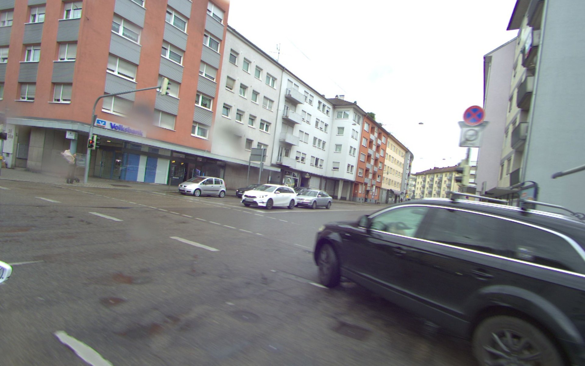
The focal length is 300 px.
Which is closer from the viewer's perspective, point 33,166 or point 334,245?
point 334,245

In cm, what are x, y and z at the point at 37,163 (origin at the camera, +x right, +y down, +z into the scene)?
(-1855, -196, 2180)

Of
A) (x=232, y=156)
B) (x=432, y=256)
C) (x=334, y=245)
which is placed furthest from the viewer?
(x=232, y=156)

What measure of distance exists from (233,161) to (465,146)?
82.3ft

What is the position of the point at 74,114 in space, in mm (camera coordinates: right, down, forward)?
(-14668, -4901, 20106)

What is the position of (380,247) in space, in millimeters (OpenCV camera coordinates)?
(1181, 734, 4107)

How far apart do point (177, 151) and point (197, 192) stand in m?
7.10

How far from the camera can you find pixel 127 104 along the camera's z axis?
23110 mm

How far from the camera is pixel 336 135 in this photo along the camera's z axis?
52735 millimetres

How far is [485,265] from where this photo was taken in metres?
2.98

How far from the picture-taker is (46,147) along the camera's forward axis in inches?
856

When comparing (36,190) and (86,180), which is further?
(86,180)

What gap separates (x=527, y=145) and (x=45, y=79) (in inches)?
1263

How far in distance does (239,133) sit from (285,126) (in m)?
9.55

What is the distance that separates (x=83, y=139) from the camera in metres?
23.7

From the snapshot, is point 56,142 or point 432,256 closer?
point 432,256

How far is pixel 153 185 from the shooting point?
25.3 meters

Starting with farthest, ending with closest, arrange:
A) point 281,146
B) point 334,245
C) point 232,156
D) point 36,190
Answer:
point 281,146
point 232,156
point 36,190
point 334,245

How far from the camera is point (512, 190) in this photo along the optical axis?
721 inches

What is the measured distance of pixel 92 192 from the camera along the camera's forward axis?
15128 millimetres

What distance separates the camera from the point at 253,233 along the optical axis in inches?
364

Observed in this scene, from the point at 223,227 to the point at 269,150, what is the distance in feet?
97.7

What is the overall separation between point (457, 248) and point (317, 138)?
46972 millimetres
